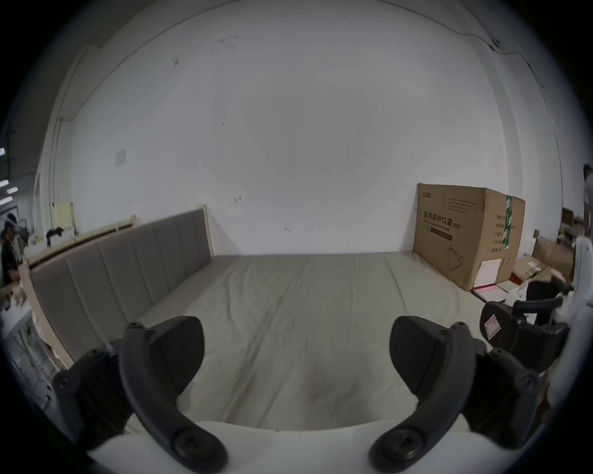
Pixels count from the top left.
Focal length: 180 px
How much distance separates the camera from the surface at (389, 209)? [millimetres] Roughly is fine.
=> 1074 mm.
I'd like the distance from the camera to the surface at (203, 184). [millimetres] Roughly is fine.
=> 1109 mm.
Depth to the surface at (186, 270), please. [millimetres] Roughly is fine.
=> 882 mm.
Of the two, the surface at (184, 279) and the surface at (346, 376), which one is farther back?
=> The surface at (184, 279).
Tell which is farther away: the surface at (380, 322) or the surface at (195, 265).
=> The surface at (195, 265).
